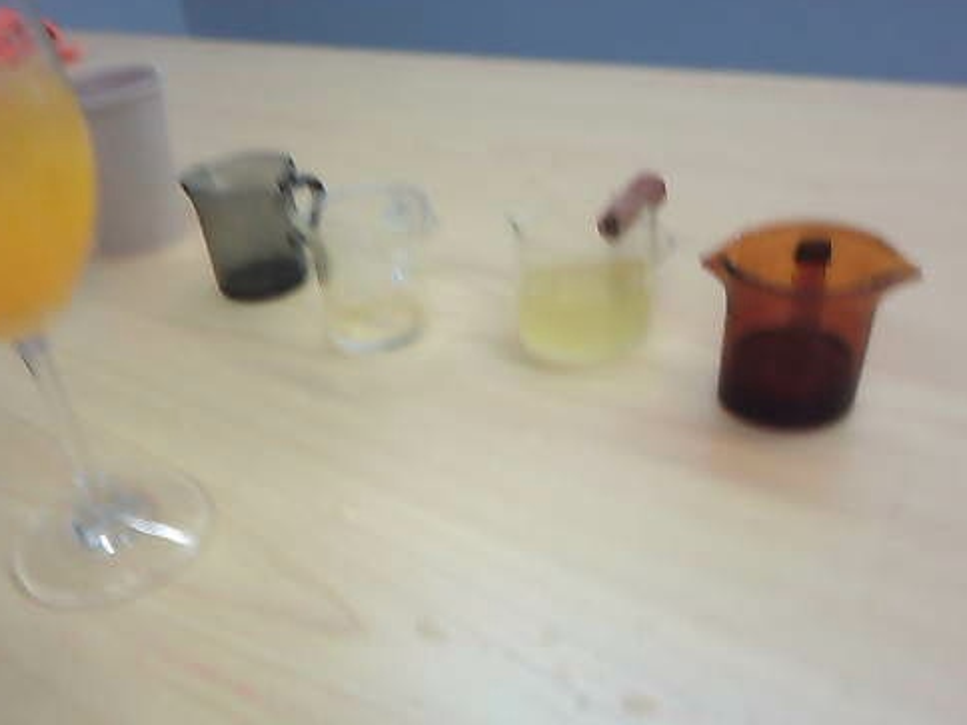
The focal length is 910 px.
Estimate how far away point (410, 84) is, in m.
0.760
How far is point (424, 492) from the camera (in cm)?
34.2
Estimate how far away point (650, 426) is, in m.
0.358
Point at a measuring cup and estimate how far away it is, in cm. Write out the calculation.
Location: (376, 226)
Endpoints: (318, 268), (416, 268)
Size in the image = 416 - 318 = 98 px
Real size ≈ 4.7 cm
Depth = focal length * real size / size in the image = 910 * 4.7 / 98 = 43.6 cm
